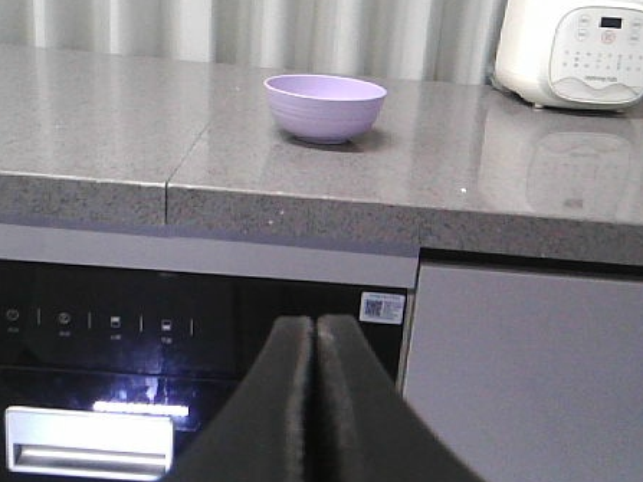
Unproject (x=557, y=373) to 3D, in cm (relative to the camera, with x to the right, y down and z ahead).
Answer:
(22.4, 12.5, 69.2)

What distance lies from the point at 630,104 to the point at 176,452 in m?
0.781

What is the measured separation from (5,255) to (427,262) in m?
0.382

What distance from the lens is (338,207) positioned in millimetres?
614

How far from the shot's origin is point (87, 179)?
60.9 cm

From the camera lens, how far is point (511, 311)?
66.5cm

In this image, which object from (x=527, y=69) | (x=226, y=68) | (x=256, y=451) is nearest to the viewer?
(x=256, y=451)

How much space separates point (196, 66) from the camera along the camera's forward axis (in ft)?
3.779

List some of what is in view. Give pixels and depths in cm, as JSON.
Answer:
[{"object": "white kitchen machine", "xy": [578, 25], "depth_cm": 96.5}]

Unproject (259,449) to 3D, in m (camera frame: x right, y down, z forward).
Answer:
(-0.007, 0.022, 0.079)

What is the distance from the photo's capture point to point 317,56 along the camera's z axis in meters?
1.223

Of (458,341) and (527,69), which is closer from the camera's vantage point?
(458,341)

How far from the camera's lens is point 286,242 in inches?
25.08

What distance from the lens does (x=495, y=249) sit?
0.627 meters

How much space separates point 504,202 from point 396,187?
0.318 ft

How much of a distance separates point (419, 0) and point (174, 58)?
17.12 inches

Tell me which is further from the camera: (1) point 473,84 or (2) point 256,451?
(1) point 473,84

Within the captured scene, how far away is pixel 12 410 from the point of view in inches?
28.17
